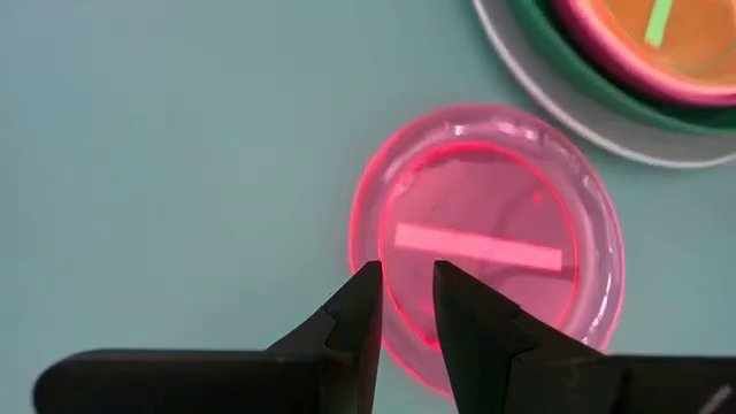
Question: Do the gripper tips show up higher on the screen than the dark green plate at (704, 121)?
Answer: No.

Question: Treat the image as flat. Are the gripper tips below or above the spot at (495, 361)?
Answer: The gripper tips appear above the spot at (495, 361) in the image.

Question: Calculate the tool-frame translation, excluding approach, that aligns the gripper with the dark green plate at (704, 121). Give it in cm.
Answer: The alignment correction needed for the dark green plate at (704, 121) in gripper coordinates is 18.1 centimeters to the right and 3.1 centimeters up.

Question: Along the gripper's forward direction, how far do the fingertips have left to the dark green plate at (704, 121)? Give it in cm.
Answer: The dark green plate at (704, 121) is 12.1 centimeters ahead.

